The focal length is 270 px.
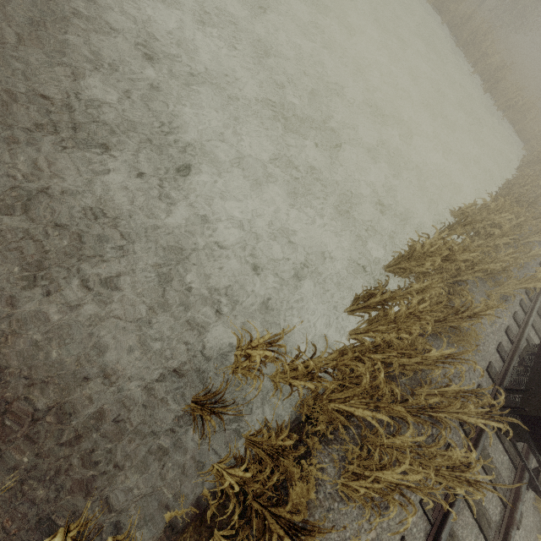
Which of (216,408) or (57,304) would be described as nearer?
(216,408)

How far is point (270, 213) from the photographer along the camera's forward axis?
20.6 feet

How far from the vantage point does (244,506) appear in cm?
392

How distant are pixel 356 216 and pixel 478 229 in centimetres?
538

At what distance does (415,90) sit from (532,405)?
15.4 meters

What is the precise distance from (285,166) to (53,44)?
4.99 metres

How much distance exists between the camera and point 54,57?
4.77 meters

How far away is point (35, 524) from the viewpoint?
3.00m

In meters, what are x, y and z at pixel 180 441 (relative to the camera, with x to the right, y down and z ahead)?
(-1.31, 2.50, 3.95)

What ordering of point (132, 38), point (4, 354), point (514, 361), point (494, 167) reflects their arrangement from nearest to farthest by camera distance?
point (4, 354)
point (132, 38)
point (514, 361)
point (494, 167)

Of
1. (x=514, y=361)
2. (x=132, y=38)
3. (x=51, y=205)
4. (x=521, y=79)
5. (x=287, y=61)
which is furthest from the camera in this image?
(x=521, y=79)

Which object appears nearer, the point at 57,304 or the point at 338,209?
the point at 57,304

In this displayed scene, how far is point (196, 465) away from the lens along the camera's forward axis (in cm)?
396

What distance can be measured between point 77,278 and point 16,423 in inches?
73.2

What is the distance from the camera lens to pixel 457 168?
44.8 feet

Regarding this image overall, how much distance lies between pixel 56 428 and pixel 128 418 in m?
0.79

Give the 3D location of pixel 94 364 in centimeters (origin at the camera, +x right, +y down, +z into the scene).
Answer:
(-243, 130, 372)

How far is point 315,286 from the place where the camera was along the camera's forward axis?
20.6 feet

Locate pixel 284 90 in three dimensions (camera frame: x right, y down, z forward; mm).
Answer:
(417, -5364, 8078)

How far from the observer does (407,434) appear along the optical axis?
4305 mm

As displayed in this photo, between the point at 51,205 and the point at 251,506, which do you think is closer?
the point at 251,506

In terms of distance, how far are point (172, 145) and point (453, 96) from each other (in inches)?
786

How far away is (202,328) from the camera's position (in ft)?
15.2
